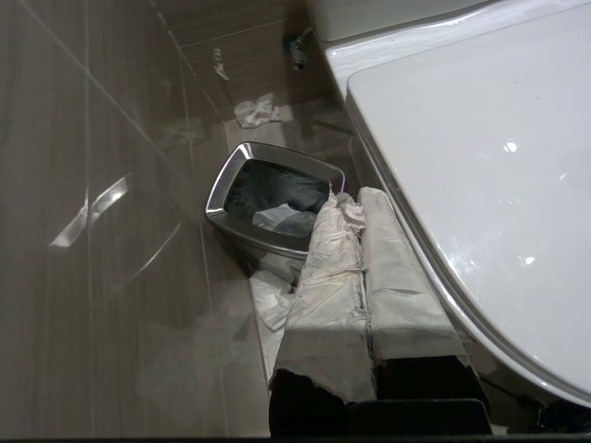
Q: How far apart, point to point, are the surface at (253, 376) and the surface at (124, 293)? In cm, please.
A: 45.0 centimetres
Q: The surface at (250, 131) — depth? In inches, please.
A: 44.3 inches
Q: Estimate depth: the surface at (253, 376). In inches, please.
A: 30.9 inches
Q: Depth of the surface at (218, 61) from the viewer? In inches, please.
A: 36.9 inches
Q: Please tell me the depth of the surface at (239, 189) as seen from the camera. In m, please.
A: 0.750 metres
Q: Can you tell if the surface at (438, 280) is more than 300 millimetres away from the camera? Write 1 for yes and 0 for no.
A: 1
